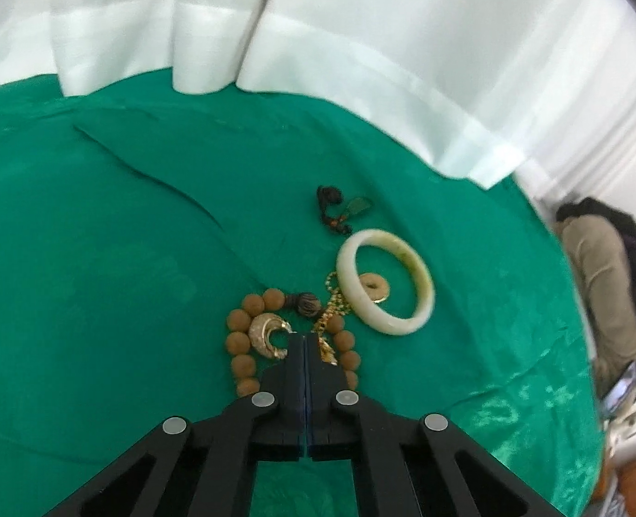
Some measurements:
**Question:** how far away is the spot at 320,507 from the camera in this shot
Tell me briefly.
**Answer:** Maybe 4.0 inches.

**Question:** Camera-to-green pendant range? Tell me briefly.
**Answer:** 8.9 inches, roughly.

